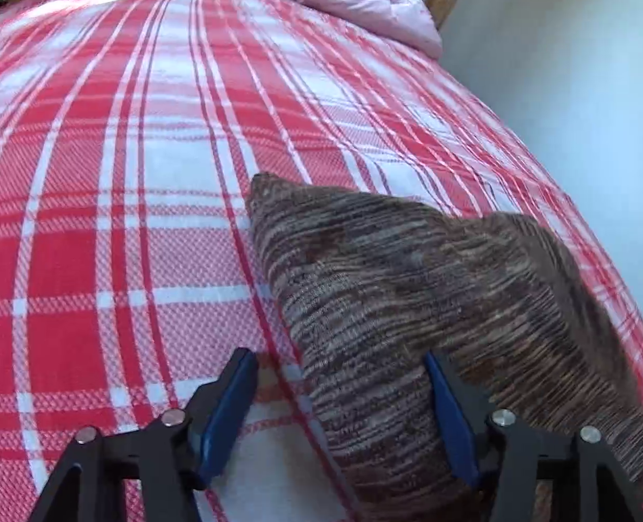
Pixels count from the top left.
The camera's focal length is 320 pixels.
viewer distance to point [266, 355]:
12 cm
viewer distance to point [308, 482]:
9 cm
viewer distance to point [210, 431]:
7 cm
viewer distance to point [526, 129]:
135 cm
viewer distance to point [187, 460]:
6 cm
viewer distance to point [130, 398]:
9 cm
